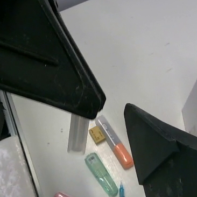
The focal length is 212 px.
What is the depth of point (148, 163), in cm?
10.3
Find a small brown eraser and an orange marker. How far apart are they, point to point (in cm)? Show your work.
Small brown eraser: at (97, 134), depth ≈ 44.0 cm
Orange marker: at (116, 143), depth ≈ 42.0 cm
Difference in the image plane ≈ 3.9 cm
Depth difference = 44.0 - 42.0 = 2.0 cm
Total distance = sqrt(difference in the image plane^2 + depth difference^2) = sqrt(3.9^2 + 2.0^2) = 4.4 cm
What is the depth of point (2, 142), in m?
0.47
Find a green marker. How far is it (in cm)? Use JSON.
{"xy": [101, 174], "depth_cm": 39.4}
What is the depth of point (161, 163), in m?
0.09
